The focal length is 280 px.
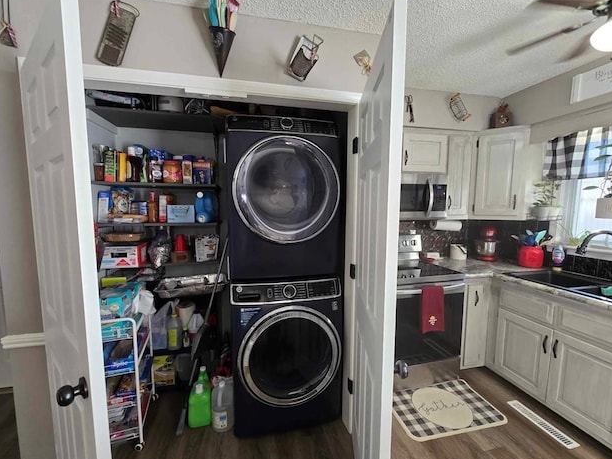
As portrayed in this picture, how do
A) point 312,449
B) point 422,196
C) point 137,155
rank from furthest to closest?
point 422,196
point 137,155
point 312,449

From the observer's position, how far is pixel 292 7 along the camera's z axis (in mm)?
1371

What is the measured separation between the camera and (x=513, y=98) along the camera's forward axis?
2634 millimetres

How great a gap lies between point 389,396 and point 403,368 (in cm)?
10

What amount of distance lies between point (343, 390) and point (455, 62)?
2408 mm

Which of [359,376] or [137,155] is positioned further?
[137,155]

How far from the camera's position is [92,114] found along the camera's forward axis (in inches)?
69.8

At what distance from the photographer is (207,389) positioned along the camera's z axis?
1.81 m

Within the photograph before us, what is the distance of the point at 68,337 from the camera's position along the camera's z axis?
853mm

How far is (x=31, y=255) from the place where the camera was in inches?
47.4

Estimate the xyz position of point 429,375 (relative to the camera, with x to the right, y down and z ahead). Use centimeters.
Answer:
(100, 119, 225)

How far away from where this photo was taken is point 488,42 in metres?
1.77

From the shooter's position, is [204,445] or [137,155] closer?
[204,445]

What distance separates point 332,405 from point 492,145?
260 centimetres

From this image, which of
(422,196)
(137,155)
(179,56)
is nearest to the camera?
(179,56)

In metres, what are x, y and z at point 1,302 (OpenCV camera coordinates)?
(-2.46, 0.59, 2.19)

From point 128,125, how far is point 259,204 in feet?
4.40

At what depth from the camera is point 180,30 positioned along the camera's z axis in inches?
52.4

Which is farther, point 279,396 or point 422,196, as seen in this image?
point 422,196

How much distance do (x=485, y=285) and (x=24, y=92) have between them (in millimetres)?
3098

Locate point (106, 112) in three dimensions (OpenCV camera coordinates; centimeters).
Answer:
(-128, -75, 178)

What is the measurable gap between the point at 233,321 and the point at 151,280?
2.81ft

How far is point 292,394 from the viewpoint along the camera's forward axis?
1690mm
